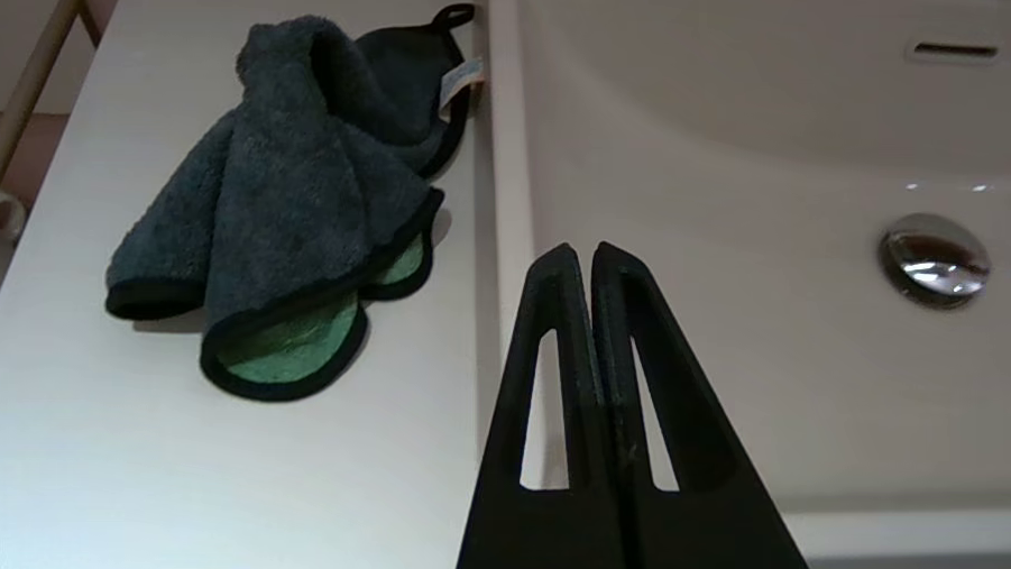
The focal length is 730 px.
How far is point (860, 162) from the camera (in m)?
0.50
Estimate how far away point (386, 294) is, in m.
0.36
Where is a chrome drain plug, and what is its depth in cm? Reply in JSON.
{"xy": [936, 265], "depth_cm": 45.2}
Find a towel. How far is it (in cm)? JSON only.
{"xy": [277, 237], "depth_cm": 31.4}
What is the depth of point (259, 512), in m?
0.30
